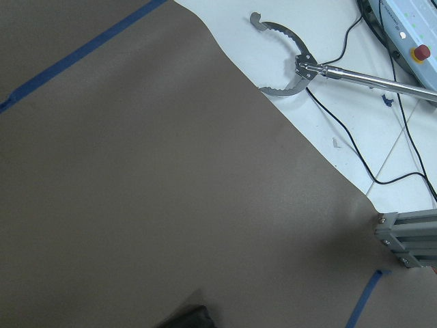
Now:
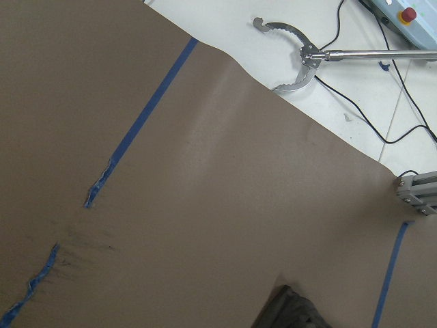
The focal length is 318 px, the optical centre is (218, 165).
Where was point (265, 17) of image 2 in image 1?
[264, 16]
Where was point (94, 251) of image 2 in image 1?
out of view
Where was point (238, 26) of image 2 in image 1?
[233, 17]
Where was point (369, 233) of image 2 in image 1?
[331, 272]
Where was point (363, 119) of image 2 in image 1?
[354, 150]
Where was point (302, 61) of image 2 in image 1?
[296, 70]
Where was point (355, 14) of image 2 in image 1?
[365, 41]
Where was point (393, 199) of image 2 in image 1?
[369, 238]
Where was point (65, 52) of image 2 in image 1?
out of view
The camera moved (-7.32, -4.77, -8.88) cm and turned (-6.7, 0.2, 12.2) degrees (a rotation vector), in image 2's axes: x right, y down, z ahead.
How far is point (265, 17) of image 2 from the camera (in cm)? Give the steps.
In image 1: (264, 16)
Lens distortion: small
Without the rotation = (264, 16) rotated by (6.7, -0.2, -12.2) degrees = (227, -39)
Disparity in y = -39 - 17 = -56 px
Pixels from centre = -39 - 165 = -204 px
Depth = (focal length * move down - pixels from centre * move ahead) / disparity = (318 * (-4.77) - (-204) * (-8.88)) / (-56) = (-1516.86 - 1811.52) / (-56) = -3328.38 / (-56) = 59.4 cm
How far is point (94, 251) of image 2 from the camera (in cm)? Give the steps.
In image 1: out of view, so can't triangulate
Depth ~ 33.3 cm
